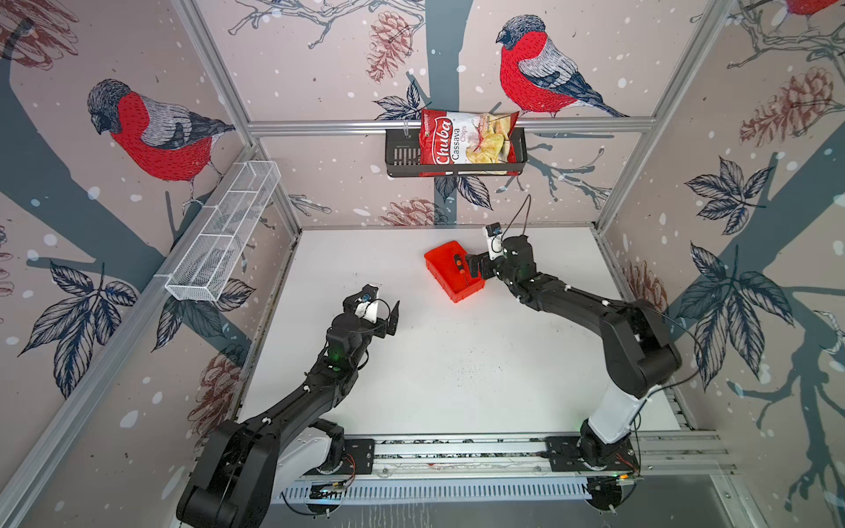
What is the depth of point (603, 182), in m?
1.132
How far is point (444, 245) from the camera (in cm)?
110.6
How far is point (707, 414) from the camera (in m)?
0.812
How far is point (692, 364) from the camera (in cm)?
84.6
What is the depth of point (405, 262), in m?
1.110
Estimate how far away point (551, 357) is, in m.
0.903
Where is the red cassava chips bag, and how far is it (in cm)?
(447, 137), 89.1 cm
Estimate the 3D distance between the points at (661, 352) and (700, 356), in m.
0.473
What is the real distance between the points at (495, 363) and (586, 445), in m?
0.292
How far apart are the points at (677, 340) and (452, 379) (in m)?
0.641
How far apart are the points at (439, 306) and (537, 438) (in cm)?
44.7
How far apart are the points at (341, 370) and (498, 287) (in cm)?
59.5
